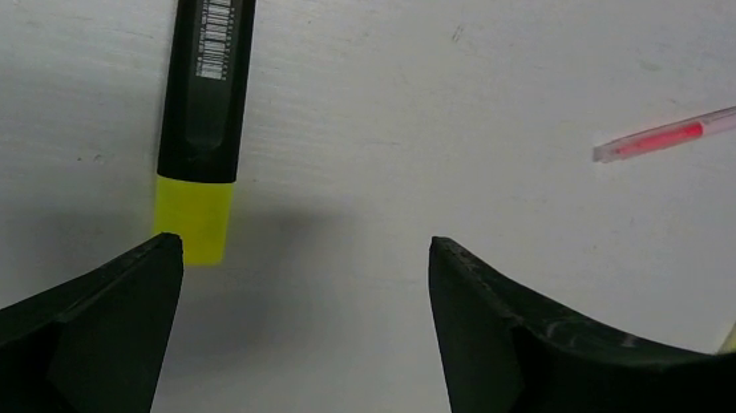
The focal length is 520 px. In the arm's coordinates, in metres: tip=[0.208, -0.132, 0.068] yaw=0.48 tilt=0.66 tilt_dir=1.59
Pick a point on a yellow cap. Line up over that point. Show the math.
Yellow cap: at (191, 210)
Where the gripper would land: (260, 187)
Gap right in the image ~ -0.027 m
Gap up in the image ~ -0.002 m
Image right, in the arm's axes = (cos(yaw), sin(yaw)) = (cos(0.48), sin(0.48)) = (0.887, 0.462)
Image up, in the arm's axes = (-sin(yaw), cos(yaw)) = (-0.462, 0.887)
Move = gap right * image right + gap up * image up = -0.027 * (0.887, 0.462) + (-0.002) * (-0.462, 0.887) = (-0.023, -0.014) m
Goal = tip + move = (0.208, -0.132) + (-0.023, -0.014) = (0.185, -0.146) m
Distance to move = sqrt((-0.023)**2 + (-0.014)**2) = 0.027 m
Already lined up (within 0.02 m)? 0.027 >= 0.02, so no
